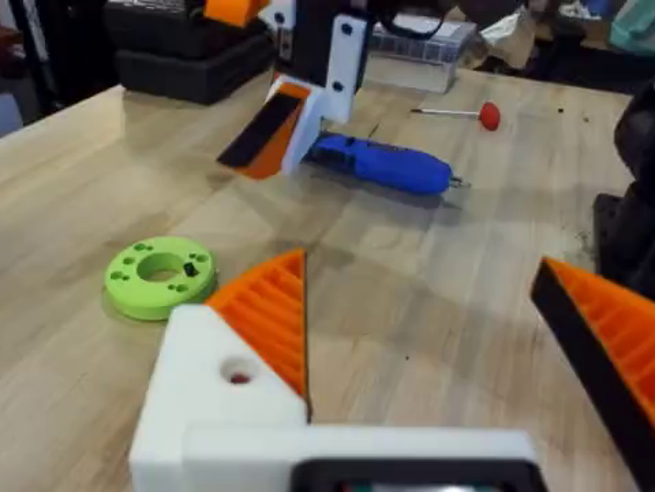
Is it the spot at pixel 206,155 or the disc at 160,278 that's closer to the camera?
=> the disc at 160,278
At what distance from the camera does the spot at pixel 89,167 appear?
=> 56.9 centimeters
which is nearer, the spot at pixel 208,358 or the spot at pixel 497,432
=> the spot at pixel 497,432
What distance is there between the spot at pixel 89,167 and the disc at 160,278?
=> 23.5 centimeters
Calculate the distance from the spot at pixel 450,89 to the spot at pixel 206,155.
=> 44.7 centimeters
